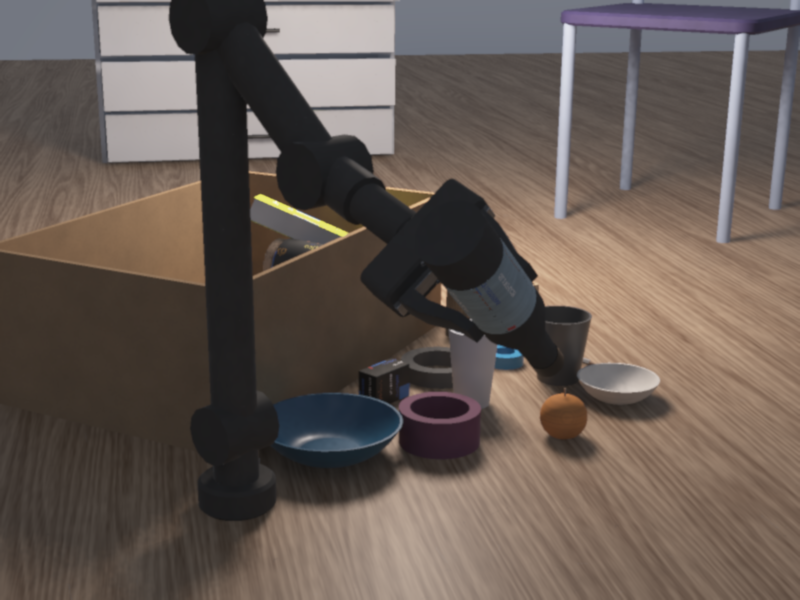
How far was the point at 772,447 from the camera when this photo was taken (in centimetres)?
149.5

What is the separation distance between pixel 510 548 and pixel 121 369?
0.559 metres

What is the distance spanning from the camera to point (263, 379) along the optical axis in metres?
1.475

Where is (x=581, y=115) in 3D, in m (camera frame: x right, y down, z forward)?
(0.646, -0.656, 4.171)

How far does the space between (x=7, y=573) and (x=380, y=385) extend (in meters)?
0.574

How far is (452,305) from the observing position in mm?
1865

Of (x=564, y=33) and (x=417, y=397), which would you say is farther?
(x=564, y=33)

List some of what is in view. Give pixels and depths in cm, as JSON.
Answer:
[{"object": "bottle", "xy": [487, 282], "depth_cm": 92.9}]

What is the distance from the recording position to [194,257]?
6.469ft

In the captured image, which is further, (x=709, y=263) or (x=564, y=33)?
(x=564, y=33)

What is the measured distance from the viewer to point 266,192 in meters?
2.034

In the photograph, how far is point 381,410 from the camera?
1.506 m

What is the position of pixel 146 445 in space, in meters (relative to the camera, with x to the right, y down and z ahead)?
(-0.321, 0.184, 1.484)

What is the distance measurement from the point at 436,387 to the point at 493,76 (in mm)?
3776

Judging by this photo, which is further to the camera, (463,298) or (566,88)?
(566,88)

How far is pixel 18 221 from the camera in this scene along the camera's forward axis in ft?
8.537

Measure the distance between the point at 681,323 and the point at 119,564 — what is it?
3.606 ft

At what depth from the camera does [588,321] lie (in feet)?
5.465
